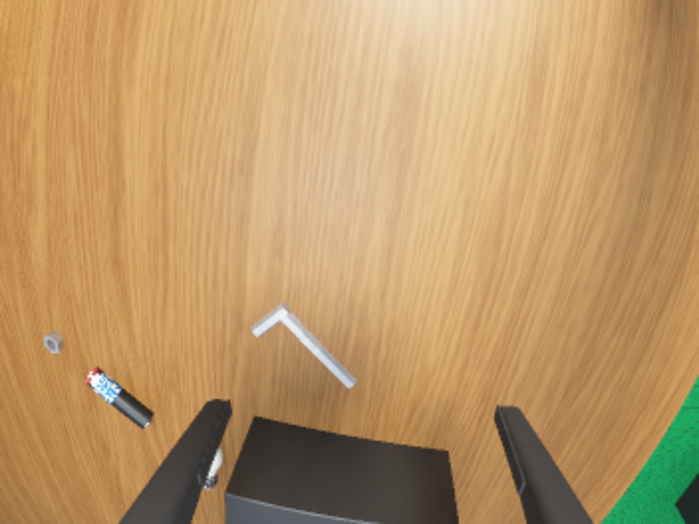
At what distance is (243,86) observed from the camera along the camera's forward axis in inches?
6.93

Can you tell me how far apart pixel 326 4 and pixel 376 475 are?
0.238m

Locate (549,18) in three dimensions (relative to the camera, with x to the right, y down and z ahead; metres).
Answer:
(0.090, -0.110, 0.154)

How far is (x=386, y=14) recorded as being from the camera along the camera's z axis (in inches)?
6.33

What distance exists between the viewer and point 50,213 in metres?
0.205

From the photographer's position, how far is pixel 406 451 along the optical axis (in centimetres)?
23.6

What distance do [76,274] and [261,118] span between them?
0.149 meters

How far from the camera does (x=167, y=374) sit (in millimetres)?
237

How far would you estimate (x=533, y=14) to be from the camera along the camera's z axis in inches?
6.06

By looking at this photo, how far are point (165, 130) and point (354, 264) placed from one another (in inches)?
4.49

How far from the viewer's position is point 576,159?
0.176 meters

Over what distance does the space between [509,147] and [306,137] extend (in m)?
0.092

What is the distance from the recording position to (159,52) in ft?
0.563

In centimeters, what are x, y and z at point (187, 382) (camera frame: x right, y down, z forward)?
(-9.9, 7.3, 23.8)

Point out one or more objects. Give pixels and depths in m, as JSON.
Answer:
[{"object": "hex key", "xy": [306, 338], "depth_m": 0.212}, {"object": "box", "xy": [336, 517], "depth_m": 0.184}, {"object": "nut", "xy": [54, 342], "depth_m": 0.231}, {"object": "battery", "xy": [120, 397], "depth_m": 0.235}]
